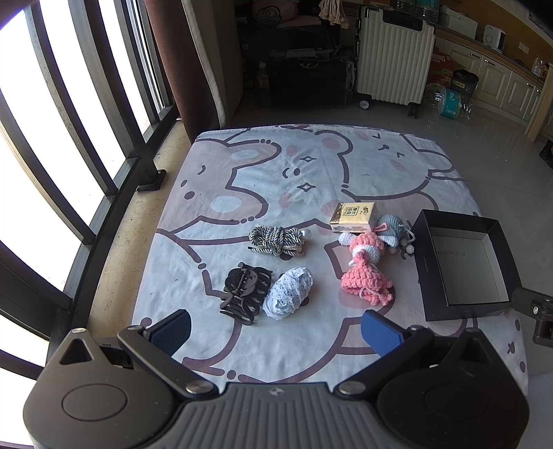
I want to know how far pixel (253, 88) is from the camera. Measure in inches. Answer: 41.8
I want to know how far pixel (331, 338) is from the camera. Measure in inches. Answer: 13.5
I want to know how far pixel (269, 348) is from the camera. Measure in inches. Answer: 13.5
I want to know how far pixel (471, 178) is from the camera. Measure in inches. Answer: 30.7
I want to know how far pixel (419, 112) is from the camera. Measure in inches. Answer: 41.9
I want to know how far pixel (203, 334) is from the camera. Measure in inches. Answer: 14.1
